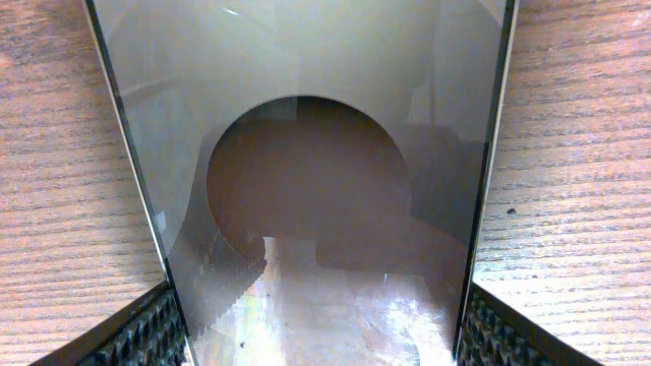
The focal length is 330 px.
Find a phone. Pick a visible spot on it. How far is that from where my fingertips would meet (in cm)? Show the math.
Where the fingertips would meet: pixel (324, 300), depth ≈ 9.5 cm
Phone: pixel (308, 108), depth ≈ 6.6 cm
Ahead = object depth − fingertip depth = 6.6 − 9.5 = -2.9 cm
Right of the fingertips ≈ -0.3 cm
Down from the fingertips ≈ -4.9 cm
Straight-line distance = √(ahead² + right² + down²) = √((-2.9)² + (-0.3)² + (-4.9)²) = 5.7 cm
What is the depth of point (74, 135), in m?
0.080
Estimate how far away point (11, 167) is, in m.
0.084
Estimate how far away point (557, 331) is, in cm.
10.0
